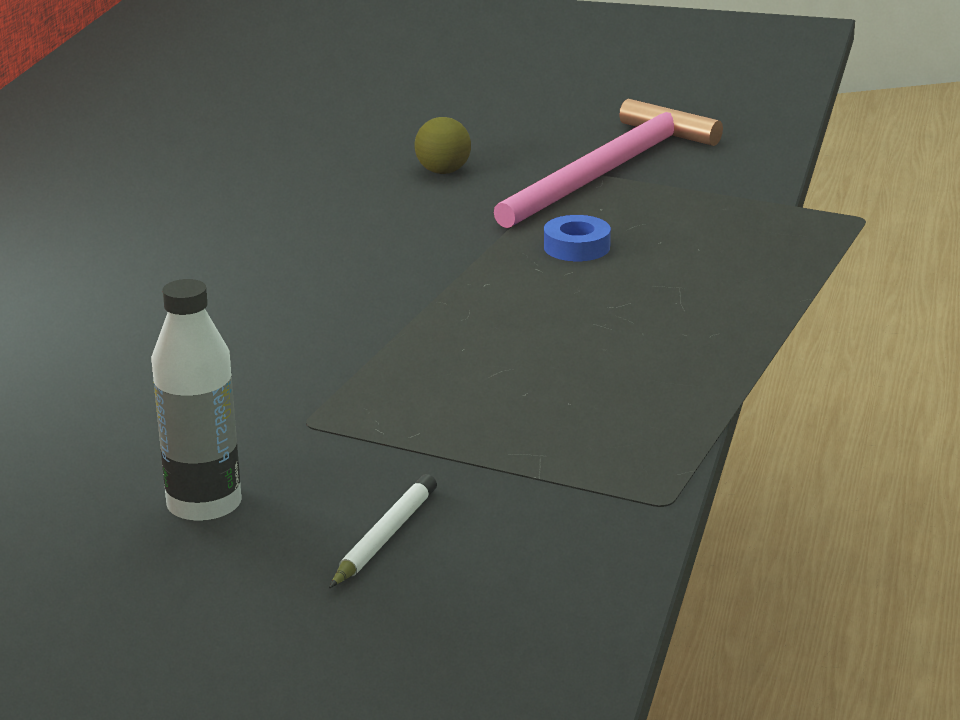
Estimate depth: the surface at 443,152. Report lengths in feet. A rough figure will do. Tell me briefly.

Maybe 6 feet.

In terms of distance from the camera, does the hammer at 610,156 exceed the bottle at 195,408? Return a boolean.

True

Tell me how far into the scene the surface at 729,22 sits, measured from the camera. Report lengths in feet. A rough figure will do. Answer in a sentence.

It's 8 feet away.

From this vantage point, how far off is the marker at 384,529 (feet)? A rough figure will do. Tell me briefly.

5 feet.

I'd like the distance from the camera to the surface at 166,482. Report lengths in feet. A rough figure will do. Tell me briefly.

Looks like 5 feet.

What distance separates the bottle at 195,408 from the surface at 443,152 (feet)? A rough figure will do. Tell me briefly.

2 feet or so.

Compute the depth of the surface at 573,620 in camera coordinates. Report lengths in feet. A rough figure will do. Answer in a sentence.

The depth is 4 feet.

